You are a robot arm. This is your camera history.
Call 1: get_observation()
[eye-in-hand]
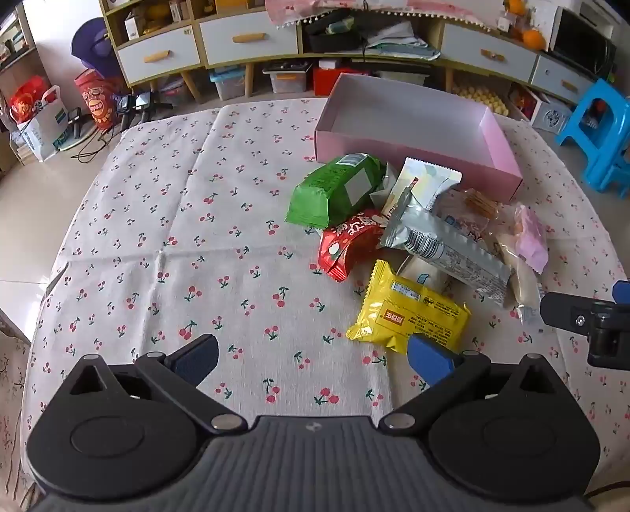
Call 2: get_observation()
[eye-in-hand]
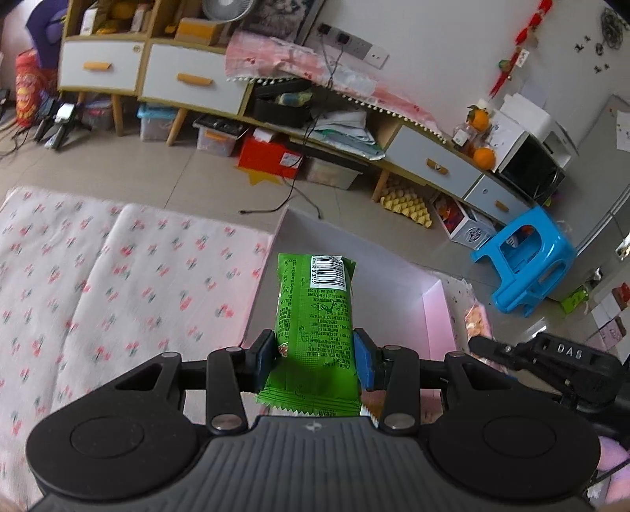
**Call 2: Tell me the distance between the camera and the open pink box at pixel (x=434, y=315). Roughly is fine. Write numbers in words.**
Thirty-seven centimetres.

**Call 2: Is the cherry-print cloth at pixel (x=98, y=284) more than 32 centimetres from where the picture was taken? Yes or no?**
No.

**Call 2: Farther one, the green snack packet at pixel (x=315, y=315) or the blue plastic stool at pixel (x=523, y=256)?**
The blue plastic stool.

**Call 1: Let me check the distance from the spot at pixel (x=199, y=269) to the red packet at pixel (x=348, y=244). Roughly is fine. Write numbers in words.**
Fourteen centimetres.

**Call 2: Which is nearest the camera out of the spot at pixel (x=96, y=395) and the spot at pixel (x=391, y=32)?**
The spot at pixel (x=96, y=395).

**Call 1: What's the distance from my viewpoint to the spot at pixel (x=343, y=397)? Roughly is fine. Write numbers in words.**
Twenty centimetres.

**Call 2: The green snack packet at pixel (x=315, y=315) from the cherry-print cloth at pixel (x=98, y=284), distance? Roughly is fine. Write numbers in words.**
Twenty-two centimetres.

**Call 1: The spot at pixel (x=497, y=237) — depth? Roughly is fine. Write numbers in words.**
Twenty-five centimetres.

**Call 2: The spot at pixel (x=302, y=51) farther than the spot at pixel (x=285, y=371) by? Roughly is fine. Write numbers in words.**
Sixty-five centimetres.

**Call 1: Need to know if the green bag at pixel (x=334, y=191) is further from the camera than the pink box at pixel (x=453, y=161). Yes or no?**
No.

